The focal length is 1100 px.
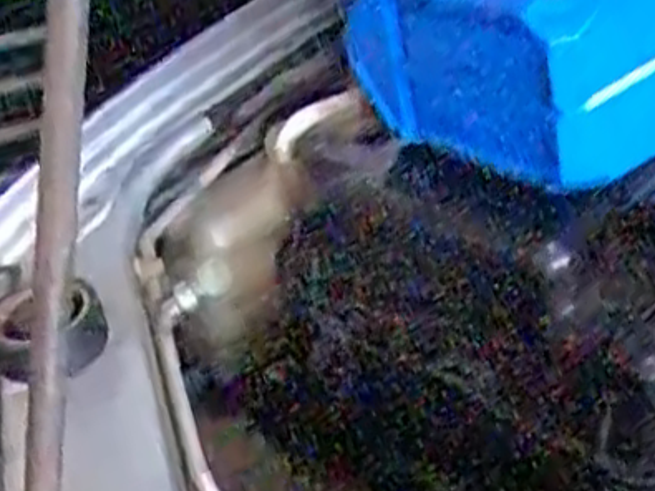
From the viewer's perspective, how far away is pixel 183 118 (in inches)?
24.78

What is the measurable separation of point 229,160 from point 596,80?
26.9cm

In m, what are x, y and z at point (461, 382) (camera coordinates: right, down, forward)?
(0.067, 0.068, 0.544)

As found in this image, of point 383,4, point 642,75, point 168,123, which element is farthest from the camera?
point 168,123

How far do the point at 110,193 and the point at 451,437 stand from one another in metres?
0.221

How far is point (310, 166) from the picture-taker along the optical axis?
62.6 centimetres

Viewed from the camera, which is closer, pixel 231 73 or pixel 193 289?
pixel 193 289

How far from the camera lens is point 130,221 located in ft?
1.948

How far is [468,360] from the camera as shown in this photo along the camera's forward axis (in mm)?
543

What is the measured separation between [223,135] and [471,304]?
0.193 meters

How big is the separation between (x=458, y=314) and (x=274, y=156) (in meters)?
0.146

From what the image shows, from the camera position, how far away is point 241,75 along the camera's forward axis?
65.9 cm

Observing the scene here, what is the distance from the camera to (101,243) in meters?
0.574

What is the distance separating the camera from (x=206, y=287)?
523 mm

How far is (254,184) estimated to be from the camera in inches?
25.32

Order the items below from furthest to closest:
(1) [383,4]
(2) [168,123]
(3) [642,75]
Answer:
(2) [168,123]
(1) [383,4]
(3) [642,75]

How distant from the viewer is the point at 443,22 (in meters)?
0.544

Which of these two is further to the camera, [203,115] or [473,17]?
[203,115]

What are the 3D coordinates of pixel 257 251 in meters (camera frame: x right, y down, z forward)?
(-0.041, 0.003, 0.649)

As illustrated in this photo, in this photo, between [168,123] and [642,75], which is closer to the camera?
[642,75]

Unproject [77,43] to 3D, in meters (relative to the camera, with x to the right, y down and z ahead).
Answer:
(-0.047, -0.038, 0.208)

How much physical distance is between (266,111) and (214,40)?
5.6cm

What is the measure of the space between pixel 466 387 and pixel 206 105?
0.228m
